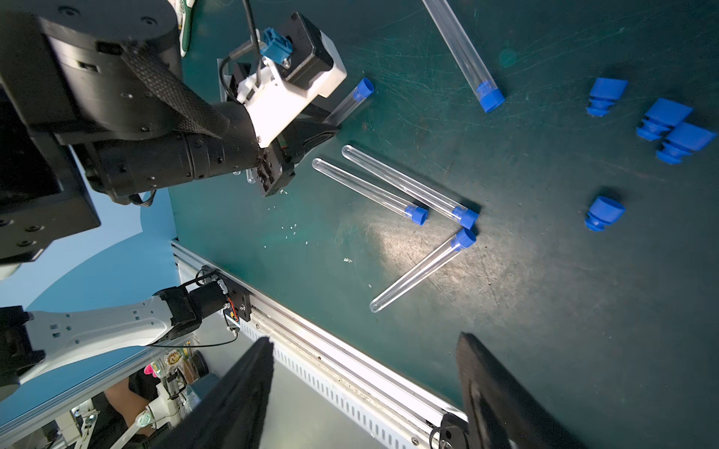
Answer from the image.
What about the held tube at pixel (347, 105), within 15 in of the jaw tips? Yes.
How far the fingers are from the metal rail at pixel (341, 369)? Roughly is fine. 35 cm.
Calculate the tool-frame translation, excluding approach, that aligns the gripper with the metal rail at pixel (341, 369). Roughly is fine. 3 cm to the left and 29 cm down.
